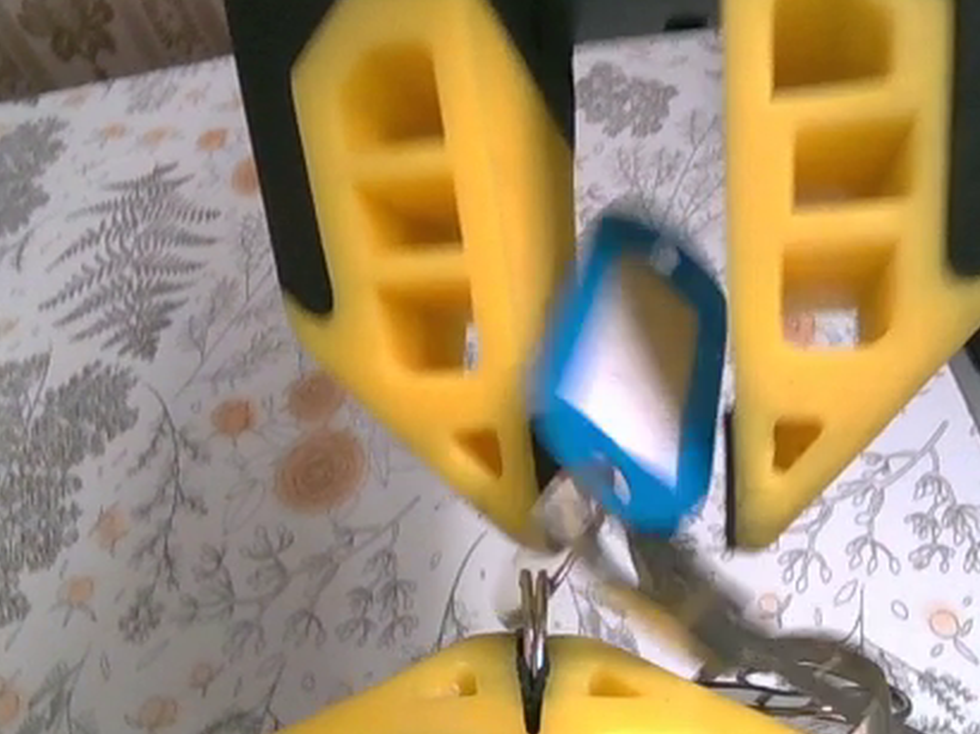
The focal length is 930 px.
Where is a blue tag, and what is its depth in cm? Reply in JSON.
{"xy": [632, 364], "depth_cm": 9.6}
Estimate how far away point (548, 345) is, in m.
0.095
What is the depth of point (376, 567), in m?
0.350
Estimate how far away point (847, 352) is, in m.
0.089
